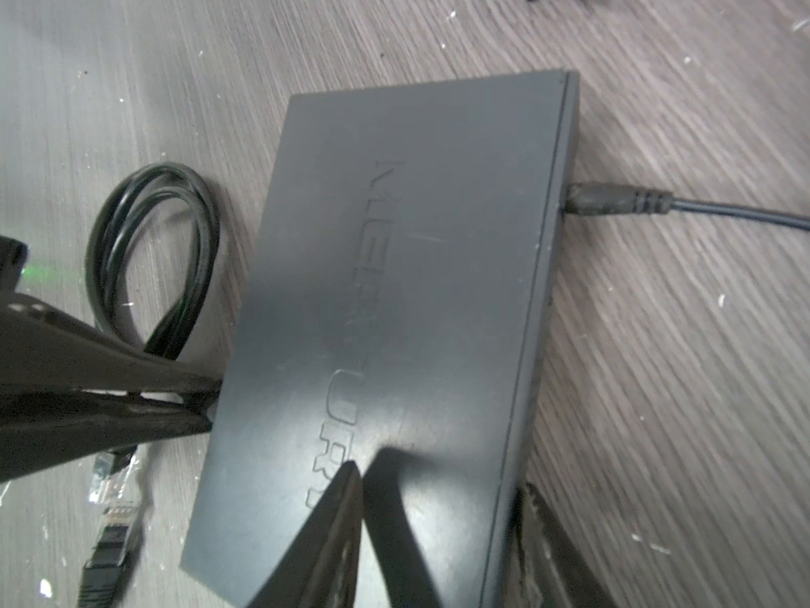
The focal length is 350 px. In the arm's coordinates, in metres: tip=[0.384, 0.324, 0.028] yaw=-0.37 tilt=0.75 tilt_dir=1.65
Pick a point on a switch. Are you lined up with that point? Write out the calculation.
Switch: at (401, 284)
Going straight down, the gripper lands at: (444, 499)
Gap right in the picture ≈ -0.012 m
Gap up in the picture ≈ 0.056 m
Picture right, in the arm's axes = (cos(yaw), sin(yaw)) = (cos(-0.37), sin(-0.37)) = (0.932, -0.362)
Picture up, in the arm's axes = (-sin(yaw), cos(yaw)) = (0.362, 0.932)
Move = gap right × picture right + gap up × picture up = -0.012 × (0.932, -0.362) + 0.056 × (0.362, 0.932) = (0.009, 0.057) m
Target = tip + move = (0.384, 0.324) + (0.009, 0.057) = (0.393, 0.381) m
Distance to move = √(0.009² + 0.057²) = 0.058 m
Lined up (within 0.02 m)? 0.058 ≥ 0.02, so no
